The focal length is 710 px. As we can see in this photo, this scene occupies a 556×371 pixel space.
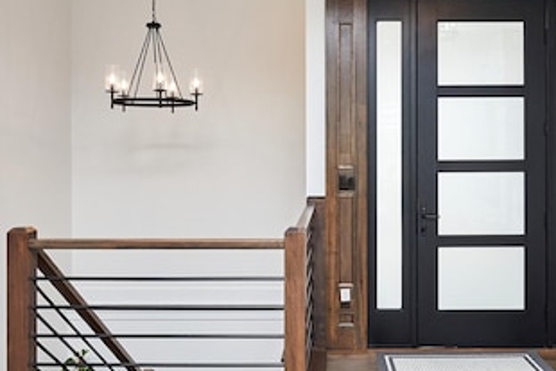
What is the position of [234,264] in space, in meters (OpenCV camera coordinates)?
(-0.37, 0.67, 6.15)

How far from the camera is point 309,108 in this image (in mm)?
4625

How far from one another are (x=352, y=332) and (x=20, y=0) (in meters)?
3.31

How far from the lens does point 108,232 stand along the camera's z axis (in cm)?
626

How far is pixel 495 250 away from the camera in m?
4.72

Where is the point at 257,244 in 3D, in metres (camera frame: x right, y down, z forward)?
(-0.08, 0.24, 2.94)

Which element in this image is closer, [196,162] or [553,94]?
[553,94]

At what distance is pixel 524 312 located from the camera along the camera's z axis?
472cm

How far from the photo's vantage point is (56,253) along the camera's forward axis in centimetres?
582

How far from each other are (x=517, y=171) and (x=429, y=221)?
674 mm

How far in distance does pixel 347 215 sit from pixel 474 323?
1121mm

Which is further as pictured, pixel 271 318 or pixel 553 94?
pixel 271 318

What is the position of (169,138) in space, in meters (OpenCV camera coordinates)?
(-0.93, -0.40, 6.19)

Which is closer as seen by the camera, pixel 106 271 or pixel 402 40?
pixel 402 40

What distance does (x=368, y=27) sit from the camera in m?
4.66

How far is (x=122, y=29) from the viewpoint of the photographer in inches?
243

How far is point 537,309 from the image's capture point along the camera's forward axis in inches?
186

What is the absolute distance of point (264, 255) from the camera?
6.15 meters

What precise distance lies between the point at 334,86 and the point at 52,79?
2.48 m

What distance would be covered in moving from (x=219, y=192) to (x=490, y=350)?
261 cm

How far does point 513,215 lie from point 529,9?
137 cm
